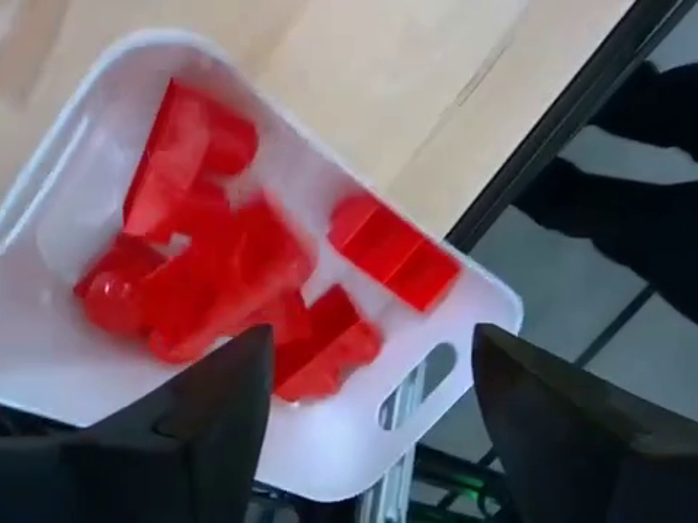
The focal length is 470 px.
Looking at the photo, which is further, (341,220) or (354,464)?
(354,464)

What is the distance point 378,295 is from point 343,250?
56mm

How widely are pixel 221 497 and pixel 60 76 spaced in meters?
0.192

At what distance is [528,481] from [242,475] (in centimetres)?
5.0

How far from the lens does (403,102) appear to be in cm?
24.1

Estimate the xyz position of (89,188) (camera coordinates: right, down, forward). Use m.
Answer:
(-0.117, -0.033, 0.208)

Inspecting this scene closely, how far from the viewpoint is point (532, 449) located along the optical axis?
0.265 ft

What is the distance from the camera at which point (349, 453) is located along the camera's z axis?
24.7 centimetres

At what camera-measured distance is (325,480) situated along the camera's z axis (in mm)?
237

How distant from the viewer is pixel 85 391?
17.4 cm

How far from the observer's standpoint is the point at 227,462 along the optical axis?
0.239 ft

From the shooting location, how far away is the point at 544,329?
1.528 m

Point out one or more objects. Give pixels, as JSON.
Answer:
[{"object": "white plastic tray", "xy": [39, 218]}]

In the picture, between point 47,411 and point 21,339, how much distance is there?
1.10 inches

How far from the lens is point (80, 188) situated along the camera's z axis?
20.7 centimetres

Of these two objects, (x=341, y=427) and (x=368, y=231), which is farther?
(x=341, y=427)

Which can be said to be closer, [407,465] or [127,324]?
[127,324]

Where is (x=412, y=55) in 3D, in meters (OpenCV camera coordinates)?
(0.031, -0.101, 0.231)
